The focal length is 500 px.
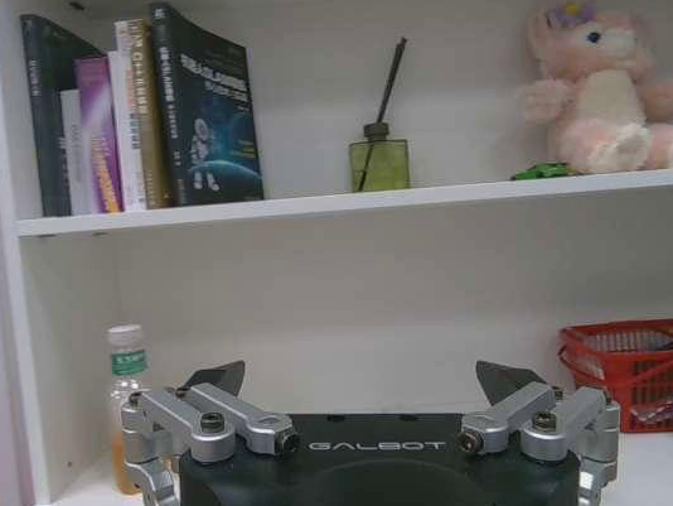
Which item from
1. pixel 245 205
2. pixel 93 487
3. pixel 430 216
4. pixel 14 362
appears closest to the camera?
pixel 245 205

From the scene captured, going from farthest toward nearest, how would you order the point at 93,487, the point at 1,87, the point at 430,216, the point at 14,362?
1. the point at 14,362
2. the point at 430,216
3. the point at 93,487
4. the point at 1,87

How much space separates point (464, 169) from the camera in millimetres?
800

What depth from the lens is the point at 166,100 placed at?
61.3 centimetres

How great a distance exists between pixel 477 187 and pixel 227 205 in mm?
283

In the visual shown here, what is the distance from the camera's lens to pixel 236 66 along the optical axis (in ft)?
2.483

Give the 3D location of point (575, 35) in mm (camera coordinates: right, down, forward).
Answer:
(340, -309, 705)

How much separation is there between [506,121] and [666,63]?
0.264 m

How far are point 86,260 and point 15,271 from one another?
0.479 ft

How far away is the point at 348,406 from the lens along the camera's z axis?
822 millimetres

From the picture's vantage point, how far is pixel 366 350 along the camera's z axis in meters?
0.816

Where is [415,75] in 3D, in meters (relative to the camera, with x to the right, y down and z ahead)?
(0.125, -0.283, 0.791)

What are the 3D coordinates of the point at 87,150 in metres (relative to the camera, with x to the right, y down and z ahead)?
(-0.320, -0.131, 0.637)

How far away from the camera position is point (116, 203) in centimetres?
63.8

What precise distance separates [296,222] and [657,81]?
555mm

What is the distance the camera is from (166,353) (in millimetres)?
823

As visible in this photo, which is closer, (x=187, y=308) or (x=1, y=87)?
(x=1, y=87)

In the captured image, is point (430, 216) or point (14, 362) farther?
point (14, 362)

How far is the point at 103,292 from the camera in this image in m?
0.768

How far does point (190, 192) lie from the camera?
0.625 m

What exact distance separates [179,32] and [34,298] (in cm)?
37.6

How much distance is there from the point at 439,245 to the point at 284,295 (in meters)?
0.265
